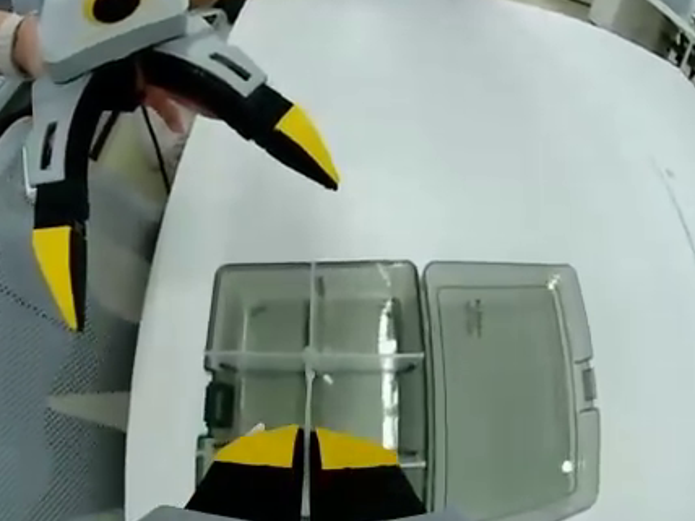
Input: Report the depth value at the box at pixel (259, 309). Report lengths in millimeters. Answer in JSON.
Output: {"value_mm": 226}
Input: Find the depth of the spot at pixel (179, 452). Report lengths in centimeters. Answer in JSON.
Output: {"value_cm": 18.0}
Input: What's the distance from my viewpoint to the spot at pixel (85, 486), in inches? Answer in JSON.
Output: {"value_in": 6.8}
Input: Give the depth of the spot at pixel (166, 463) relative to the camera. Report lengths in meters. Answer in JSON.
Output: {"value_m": 0.176}
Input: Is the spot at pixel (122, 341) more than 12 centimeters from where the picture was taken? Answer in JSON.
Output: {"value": true}
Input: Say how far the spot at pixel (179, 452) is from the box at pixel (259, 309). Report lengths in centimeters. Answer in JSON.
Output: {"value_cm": 11.4}
